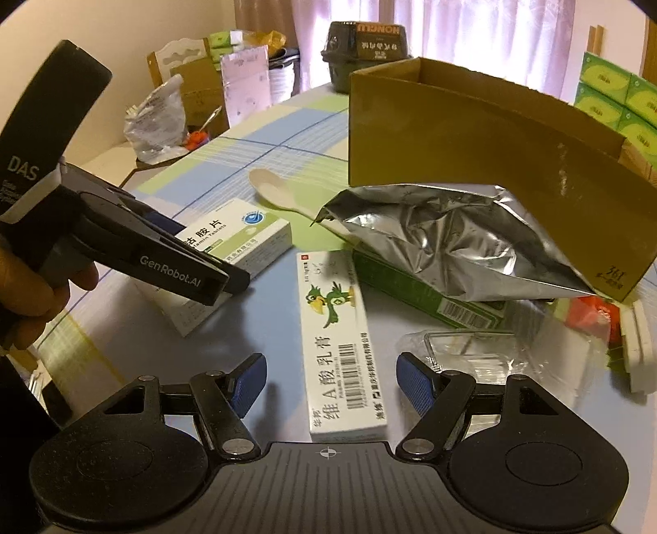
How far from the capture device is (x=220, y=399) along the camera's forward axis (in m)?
0.074

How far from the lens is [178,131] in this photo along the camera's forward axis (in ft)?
2.981

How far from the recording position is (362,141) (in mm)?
258

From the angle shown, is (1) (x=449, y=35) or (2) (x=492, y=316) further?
(1) (x=449, y=35)

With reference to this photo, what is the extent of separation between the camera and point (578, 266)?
8.23 inches

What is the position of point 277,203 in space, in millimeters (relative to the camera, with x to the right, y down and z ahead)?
(-48, -72, 280)

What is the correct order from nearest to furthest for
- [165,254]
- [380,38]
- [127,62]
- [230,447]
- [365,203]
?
1. [230,447]
2. [165,254]
3. [365,203]
4. [380,38]
5. [127,62]

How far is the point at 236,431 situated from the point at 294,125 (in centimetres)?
45.4

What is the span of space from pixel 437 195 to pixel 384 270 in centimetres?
6.3

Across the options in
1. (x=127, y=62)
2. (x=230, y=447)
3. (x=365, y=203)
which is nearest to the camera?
(x=230, y=447)

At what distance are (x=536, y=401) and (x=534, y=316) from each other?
0.504ft

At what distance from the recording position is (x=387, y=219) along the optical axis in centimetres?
15.5

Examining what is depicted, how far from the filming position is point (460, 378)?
8.4 cm

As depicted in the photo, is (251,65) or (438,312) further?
(251,65)

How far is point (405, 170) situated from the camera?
256 mm

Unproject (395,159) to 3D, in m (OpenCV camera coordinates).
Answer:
(0.060, -0.108, 0.254)

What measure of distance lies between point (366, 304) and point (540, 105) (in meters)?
0.358

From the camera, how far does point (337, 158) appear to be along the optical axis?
0.345 meters

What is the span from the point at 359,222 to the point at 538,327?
0.153 metres

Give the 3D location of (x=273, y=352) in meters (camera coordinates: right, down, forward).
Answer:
(-0.033, 0.044, 0.179)

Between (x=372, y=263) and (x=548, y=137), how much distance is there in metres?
0.166

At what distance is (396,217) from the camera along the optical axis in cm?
15.5

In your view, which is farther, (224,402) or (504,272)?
(504,272)
